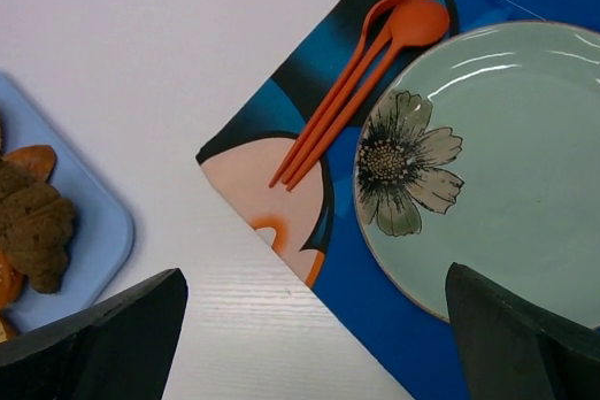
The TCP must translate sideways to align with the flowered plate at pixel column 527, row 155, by 0.128 m right.
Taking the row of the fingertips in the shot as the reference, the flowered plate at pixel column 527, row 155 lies above it.
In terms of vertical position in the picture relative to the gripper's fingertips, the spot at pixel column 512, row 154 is further up.
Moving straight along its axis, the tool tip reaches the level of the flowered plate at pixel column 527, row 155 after 0.130 m.
